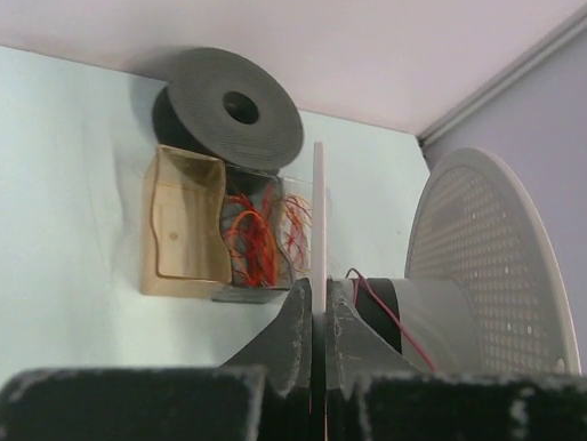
The spot at pixel [181, 251] appears at a camera distance of 21 inches.
The spot at pixel [22, 183] sits deeper in the scene than the spot at pixel [475, 335], by 13 inches.
In this photo, of the spot at pixel [54, 162] and the spot at pixel [367, 369], the one closer to the camera is the spot at pixel [367, 369].
The range from the camera to the spot at pixel [202, 283] is 19 inches.
